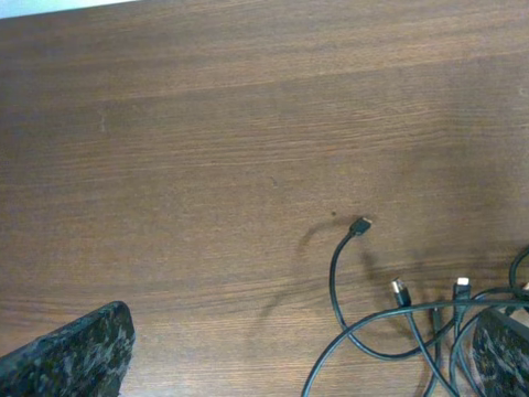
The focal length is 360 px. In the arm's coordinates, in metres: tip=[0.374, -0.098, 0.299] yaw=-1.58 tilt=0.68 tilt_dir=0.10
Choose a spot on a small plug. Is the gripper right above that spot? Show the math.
Small plug: pixel (399, 287)
Where the gripper would land: (333, 290)
Offset right in the image ~ 0.072 m
Offset up in the image ~ 0.005 m
Image right, in the arm's axes = (cos(yaw), sin(yaw)) = (cos(-1.58), sin(-1.58)) = (-0.009, -1.000)
Image up, in the arm's axes = (-sin(yaw), cos(yaw)) = (1.000, -0.009)
Move = offset right * image right + offset up * image up = 0.072 * (-0.009, -1.000) + 0.005 * (1.000, -0.009) = (0.004, -0.072) m
Goal = tip + move = (0.374, -0.098) + (0.004, -0.072) = (0.378, -0.170) m
Distance to move = sqrt(0.004**2 + (-0.072)**2) = 0.072 m
Lined up (within 0.02 m)? 0.072 >= 0.02, so no
